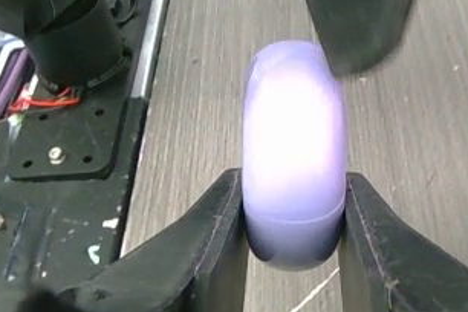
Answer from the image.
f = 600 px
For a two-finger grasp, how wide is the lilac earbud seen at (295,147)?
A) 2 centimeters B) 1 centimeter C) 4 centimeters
A
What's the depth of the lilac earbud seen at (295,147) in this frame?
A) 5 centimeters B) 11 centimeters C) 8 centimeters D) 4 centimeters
B
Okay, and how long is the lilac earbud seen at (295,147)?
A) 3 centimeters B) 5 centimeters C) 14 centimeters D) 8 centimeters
B
